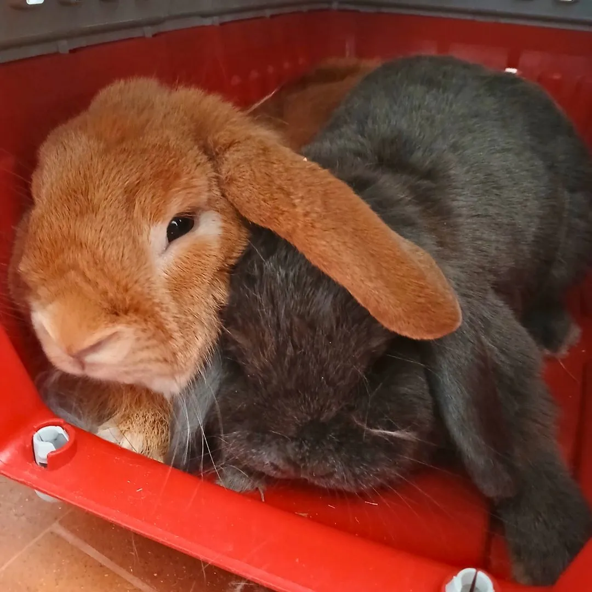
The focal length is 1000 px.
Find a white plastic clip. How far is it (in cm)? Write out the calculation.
Pixel: (48, 446)
Endpoints: (41, 497), (51, 426)
Apparent size = sqrt((51 - 41)^2 + (497 - 426)^2) = 72 px
Actual size ≈ 3.2 cm
Distance from the camera = focal length * actual size / apparent size = 1000 * 3.2 / 72 = 44.4 cm
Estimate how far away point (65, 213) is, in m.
0.416
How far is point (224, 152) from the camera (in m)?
0.439
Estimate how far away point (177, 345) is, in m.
0.424
